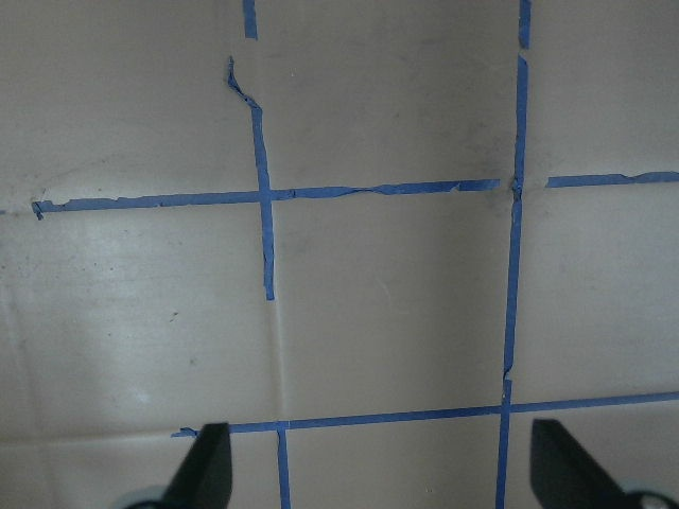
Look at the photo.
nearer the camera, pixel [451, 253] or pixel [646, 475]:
Pixel [451, 253].
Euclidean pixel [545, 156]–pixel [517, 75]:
7.9 centimeters.
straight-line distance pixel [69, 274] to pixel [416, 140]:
34.5 centimeters.
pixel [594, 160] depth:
46.3 centimeters.
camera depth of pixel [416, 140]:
44.8 centimeters.
